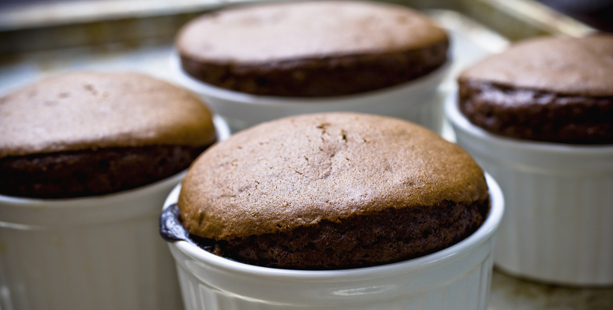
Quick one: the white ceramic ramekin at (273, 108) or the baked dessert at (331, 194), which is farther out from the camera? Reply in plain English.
Out of the baked dessert at (331, 194) and the white ceramic ramekin at (273, 108), the one further from the camera is the white ceramic ramekin.
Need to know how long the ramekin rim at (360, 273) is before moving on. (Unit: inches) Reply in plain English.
At its longest, the ramekin rim at (360, 273) measures roughly 3.2 inches.
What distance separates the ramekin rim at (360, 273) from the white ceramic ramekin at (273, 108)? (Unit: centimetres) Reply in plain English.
The actual distance between the ramekin rim at (360, 273) and the white ceramic ramekin at (273, 108) is close to 11.3 centimetres.
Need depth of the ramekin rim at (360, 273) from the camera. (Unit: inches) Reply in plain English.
The range from the camera to the ramekin rim at (360, 273) is 8.1 inches.
